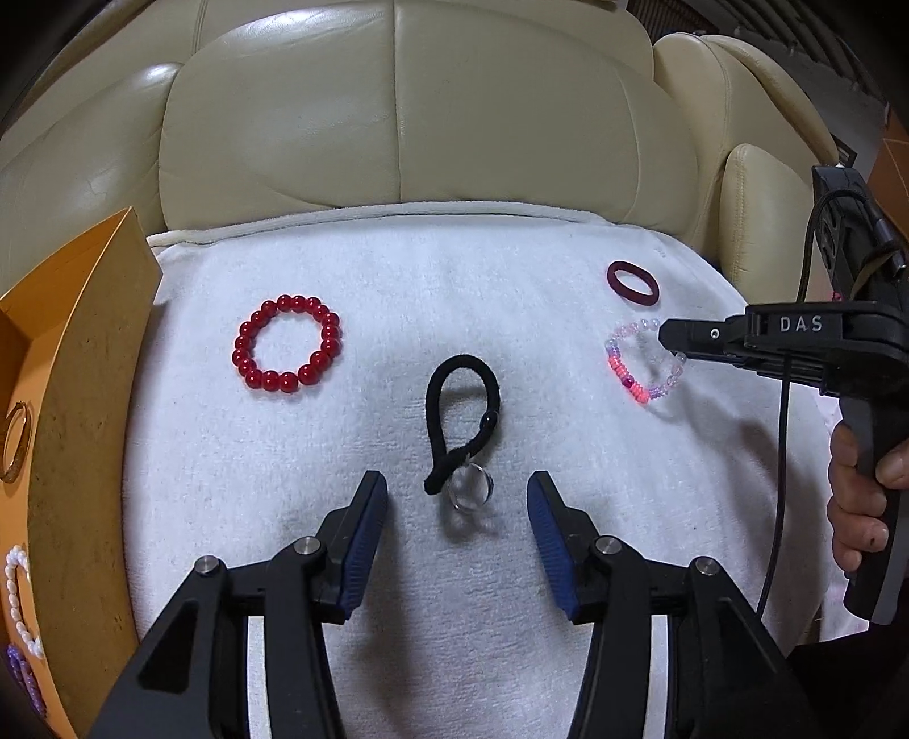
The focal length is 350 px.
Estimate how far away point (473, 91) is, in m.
0.220
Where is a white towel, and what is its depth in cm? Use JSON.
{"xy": [459, 645], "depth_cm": 9.8}
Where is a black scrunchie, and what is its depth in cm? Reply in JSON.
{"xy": [446, 460], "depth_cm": 13.0}
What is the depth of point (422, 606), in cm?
10.5
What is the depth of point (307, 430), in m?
0.136
